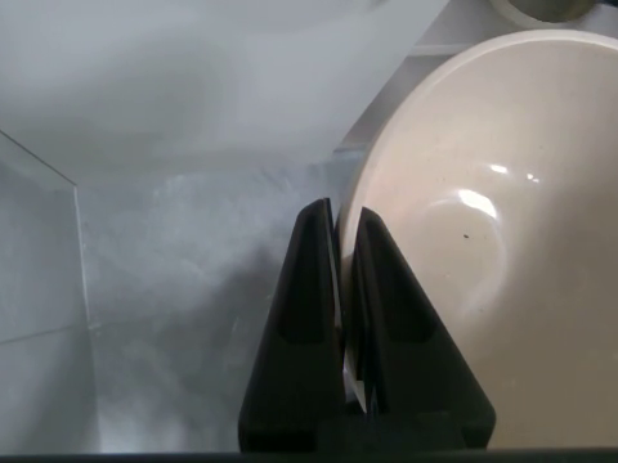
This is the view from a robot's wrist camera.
At which pixel can you see a bowl, and how far away, in cm?
=> (x=542, y=232), 17.5 centimeters
Not the pixel distance, the real one: how far is the surface at (x=541, y=111) from the surface at (x=523, y=338)?
=> 9.0 centimeters
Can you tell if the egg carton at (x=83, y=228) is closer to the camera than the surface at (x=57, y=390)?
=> no egg carton visible
How far away from the viewer does the surface at (x=493, y=281) sit?
=> 18.0 centimeters
